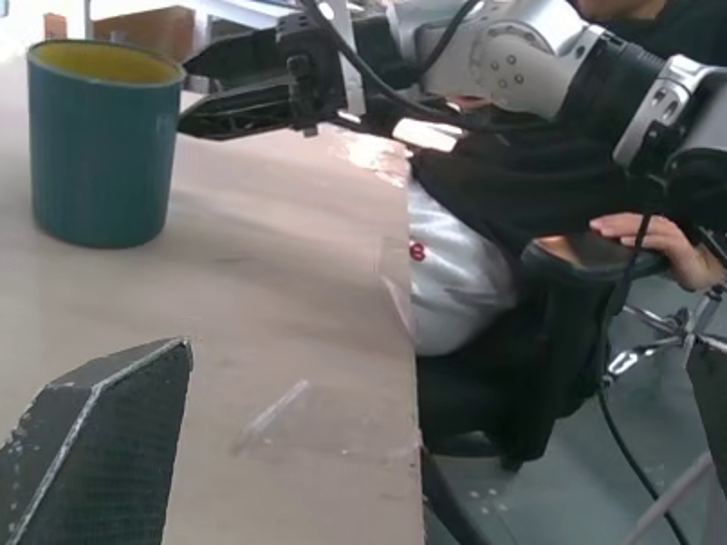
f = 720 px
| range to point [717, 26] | 90.8 cm |
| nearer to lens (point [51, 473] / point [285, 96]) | Point [51, 473] |
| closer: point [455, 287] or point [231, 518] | Point [231, 518] |
